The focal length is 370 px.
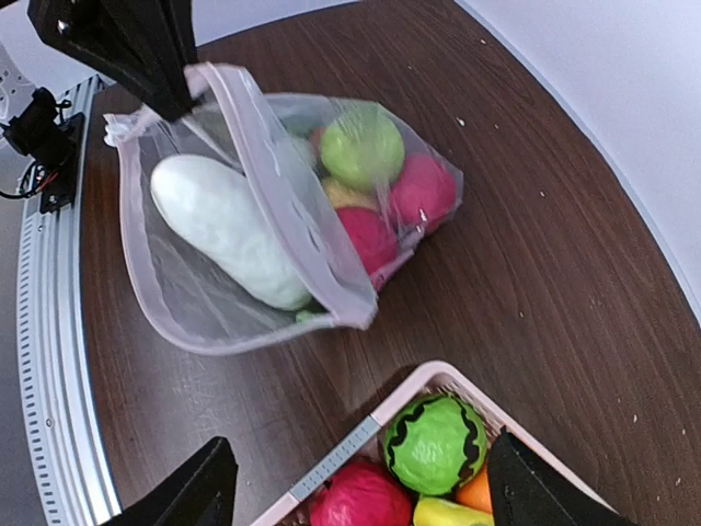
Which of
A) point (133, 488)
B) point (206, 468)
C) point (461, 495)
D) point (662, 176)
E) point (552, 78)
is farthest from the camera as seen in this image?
point (552, 78)

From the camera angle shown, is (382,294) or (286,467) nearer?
(286,467)

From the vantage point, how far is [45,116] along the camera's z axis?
1.169 ft

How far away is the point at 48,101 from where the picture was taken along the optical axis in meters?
0.357

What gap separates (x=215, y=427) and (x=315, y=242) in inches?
11.14

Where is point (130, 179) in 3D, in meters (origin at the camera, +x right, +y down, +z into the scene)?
(-0.111, -0.040, 0.157)

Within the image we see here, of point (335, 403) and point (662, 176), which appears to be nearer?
point (335, 403)

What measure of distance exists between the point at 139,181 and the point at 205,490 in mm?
145

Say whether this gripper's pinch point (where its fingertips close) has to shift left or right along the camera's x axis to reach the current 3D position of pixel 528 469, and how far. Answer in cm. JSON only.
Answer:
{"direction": "right", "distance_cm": 3.7}

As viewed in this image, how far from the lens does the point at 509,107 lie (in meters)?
0.456

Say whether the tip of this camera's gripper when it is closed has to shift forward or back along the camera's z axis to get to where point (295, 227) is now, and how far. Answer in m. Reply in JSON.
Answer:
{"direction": "forward", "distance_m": 0.018}

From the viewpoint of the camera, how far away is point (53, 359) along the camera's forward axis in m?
0.333

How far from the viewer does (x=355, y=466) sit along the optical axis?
0.254 meters

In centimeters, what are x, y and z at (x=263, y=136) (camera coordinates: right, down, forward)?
(-2.9, -3.8, 10.9)

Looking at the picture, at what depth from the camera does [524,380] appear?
0.320 metres

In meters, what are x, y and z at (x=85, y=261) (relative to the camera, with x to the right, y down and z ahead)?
(-0.340, 0.001, 0.383)

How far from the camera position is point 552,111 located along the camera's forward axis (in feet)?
1.496

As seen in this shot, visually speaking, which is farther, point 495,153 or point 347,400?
point 495,153

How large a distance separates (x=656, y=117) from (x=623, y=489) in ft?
1.424

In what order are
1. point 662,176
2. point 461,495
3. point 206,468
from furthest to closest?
point 662,176 > point 461,495 > point 206,468

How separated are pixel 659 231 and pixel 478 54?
0.380 meters

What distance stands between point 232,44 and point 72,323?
0.496 meters

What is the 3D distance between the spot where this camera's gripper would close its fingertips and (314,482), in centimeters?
16.4

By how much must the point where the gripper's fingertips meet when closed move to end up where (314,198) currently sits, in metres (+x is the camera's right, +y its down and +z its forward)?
(-0.015, -0.075, 0.032)

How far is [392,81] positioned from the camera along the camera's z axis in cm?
47.7

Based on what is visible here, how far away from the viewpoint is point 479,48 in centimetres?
51.2

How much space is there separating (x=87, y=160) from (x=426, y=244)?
1.662ft
